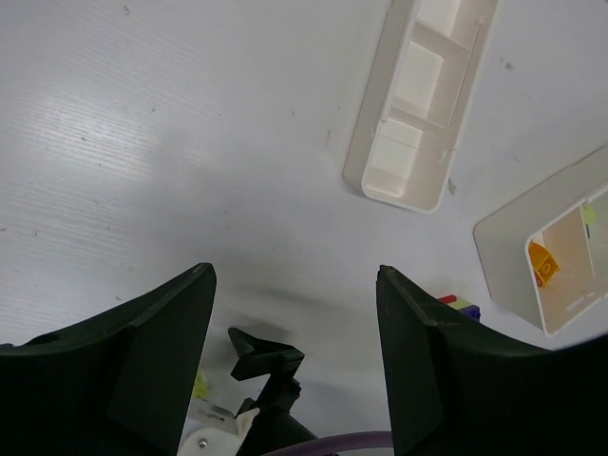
(1) Horizontal alignment with the narrow white container near (433, 40) requires moving which way, left or right?
Solution: Right
(2) Advance the TCP 30 inches along its approach direction: would it remain short of the narrow white container near (433, 40)?
Solution: No
